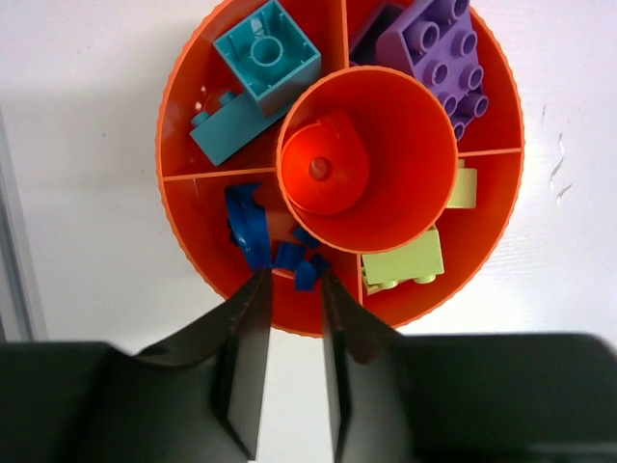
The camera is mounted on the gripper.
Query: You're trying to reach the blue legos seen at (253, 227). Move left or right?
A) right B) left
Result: B)
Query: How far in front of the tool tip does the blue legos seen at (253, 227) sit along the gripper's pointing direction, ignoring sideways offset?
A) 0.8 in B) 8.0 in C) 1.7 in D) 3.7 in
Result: C)
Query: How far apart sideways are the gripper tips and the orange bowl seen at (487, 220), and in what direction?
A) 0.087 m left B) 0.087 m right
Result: B)
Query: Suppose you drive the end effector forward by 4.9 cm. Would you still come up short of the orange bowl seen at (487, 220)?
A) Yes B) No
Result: B)
